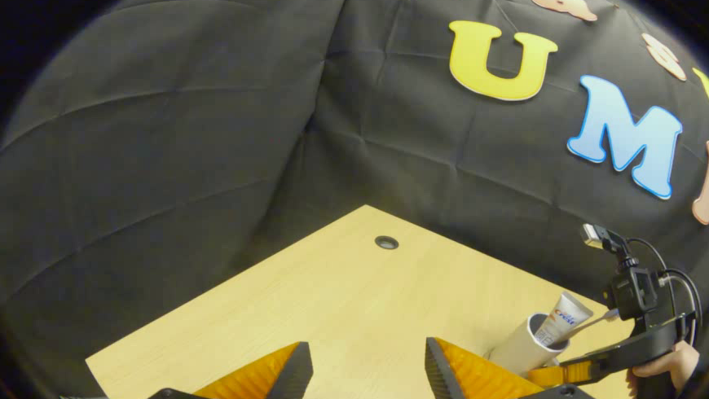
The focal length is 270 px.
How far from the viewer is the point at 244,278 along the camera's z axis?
404 mm

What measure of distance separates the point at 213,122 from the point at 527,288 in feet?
3.597

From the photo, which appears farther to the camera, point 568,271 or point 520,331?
point 568,271

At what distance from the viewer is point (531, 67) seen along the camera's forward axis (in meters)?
0.643

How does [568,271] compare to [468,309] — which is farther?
[568,271]

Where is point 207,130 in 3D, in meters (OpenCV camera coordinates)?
(-0.483, -0.271, 0.729)

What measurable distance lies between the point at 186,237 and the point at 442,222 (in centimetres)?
90.2

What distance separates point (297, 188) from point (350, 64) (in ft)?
2.222

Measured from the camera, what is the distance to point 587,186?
587 millimetres

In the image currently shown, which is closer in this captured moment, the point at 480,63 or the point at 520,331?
the point at 520,331

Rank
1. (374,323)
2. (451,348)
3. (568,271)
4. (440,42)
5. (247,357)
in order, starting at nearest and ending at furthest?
(451,348) → (247,357) → (374,323) → (568,271) → (440,42)

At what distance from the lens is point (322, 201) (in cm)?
110.6

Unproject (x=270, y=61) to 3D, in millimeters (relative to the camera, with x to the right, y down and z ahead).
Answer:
(-318, -600, 812)

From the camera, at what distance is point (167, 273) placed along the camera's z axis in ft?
2.338

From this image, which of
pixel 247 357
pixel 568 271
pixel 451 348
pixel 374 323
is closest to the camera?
pixel 451 348

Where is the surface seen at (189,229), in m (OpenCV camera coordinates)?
(-0.582, 0.097, 0.772)

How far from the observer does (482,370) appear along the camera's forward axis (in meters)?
0.083

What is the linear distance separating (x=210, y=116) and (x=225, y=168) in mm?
219

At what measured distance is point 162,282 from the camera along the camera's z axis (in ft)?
2.279

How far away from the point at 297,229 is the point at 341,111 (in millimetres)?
631

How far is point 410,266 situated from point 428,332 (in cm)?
20.4

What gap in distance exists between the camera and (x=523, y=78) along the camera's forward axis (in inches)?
26.29

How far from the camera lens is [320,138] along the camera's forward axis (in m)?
1.089
